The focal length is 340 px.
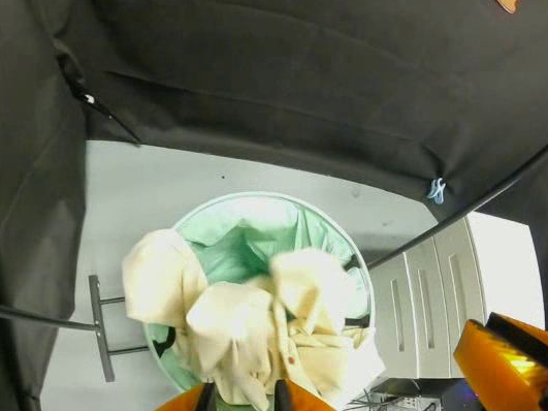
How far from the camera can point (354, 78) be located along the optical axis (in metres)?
0.843

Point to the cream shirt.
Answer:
(249, 327)

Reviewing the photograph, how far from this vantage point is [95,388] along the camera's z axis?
0.550m

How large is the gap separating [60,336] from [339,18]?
3.527 ft

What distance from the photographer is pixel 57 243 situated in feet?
2.410

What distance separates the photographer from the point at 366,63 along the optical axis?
2.590 feet

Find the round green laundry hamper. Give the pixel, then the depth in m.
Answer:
(249, 219), 0.527 m

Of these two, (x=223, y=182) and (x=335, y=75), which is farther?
(x=223, y=182)

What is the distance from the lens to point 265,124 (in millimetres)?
1006

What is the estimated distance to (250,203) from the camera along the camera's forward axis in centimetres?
52.1

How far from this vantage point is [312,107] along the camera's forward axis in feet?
3.112

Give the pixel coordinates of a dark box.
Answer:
(424, 400)

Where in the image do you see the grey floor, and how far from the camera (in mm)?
(166, 193), 974 mm

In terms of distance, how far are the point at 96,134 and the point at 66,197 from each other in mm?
326

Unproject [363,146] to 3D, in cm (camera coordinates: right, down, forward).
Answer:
(31.6, -24.3, 111.8)

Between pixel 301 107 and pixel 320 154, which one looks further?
pixel 320 154

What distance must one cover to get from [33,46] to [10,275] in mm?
639

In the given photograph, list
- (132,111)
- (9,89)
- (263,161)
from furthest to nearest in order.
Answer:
(263,161)
(132,111)
(9,89)

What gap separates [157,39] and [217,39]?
5.92 inches

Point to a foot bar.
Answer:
(99, 327)

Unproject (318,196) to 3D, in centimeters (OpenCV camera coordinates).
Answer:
(15.9, -3.8, 117.0)

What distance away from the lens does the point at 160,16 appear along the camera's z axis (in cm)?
62.0
